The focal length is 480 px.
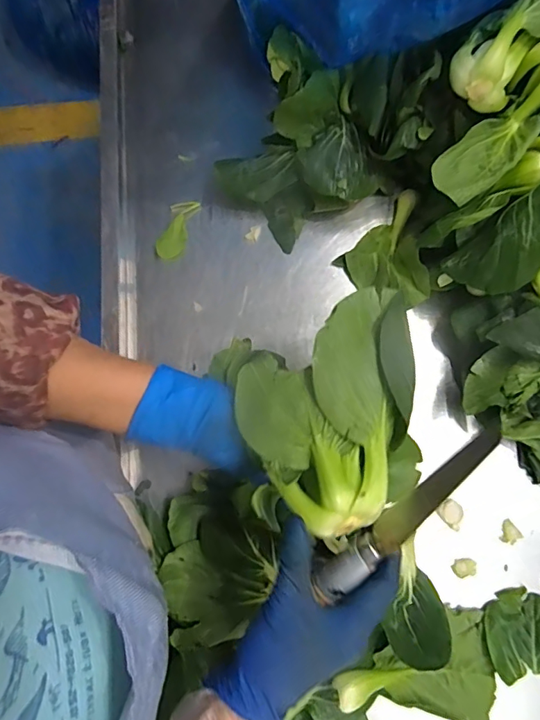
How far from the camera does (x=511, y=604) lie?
43.9 centimetres

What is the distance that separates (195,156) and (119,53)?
0.164 m

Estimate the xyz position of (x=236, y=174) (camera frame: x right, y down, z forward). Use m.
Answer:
(-0.033, -0.191, 0.492)

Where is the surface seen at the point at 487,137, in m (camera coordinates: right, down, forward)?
(0.192, -0.196, 0.407)

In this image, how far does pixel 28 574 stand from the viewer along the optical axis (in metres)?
0.227

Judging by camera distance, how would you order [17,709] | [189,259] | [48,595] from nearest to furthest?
[17,709], [48,595], [189,259]

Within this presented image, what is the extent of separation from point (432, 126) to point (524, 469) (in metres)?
0.342

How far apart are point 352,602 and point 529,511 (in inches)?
9.73

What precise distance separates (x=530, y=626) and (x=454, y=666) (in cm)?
7.8

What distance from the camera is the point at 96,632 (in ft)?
0.833

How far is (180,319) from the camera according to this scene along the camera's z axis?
506mm

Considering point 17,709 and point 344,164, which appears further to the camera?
point 344,164

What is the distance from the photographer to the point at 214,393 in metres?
0.361

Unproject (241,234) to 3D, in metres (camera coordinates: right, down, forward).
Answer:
(-0.030, -0.137, 0.521)

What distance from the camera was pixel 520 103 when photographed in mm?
400

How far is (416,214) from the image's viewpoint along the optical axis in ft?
1.663

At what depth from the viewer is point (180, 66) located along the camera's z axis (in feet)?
1.804

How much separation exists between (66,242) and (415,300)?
147.1 cm

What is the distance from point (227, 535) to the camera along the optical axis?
1.456 feet

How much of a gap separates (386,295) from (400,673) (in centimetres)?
33.7

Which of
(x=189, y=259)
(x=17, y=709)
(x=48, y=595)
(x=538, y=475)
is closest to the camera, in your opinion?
(x=17, y=709)

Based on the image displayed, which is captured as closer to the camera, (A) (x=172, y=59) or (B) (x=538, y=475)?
(B) (x=538, y=475)

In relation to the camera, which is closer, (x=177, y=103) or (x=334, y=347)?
(x=334, y=347)
